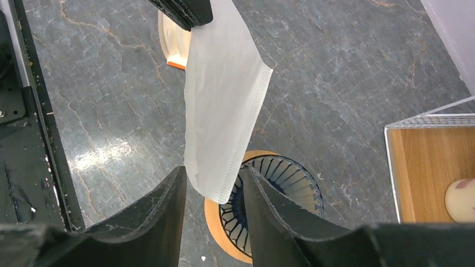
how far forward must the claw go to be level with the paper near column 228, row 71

Approx. 52 millimetres.

